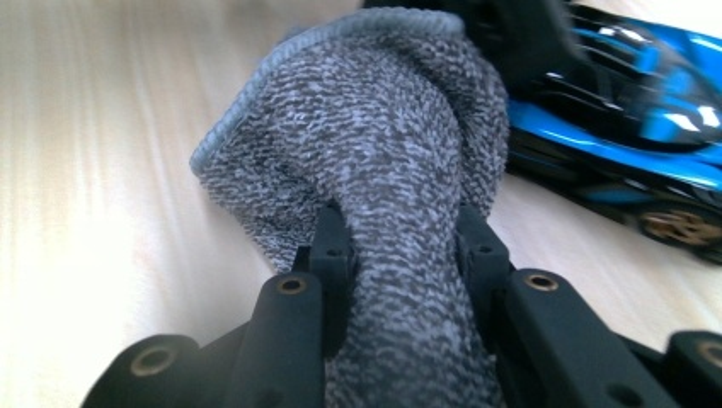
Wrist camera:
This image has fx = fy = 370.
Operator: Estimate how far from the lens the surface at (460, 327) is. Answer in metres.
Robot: 0.069 m from the camera.
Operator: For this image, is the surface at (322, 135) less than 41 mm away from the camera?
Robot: no
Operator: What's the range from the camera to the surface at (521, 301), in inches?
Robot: Looks like 2.5 in.
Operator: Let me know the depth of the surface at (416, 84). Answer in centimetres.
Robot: Close to 8.6 cm.
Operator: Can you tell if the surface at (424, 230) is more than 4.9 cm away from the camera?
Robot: yes
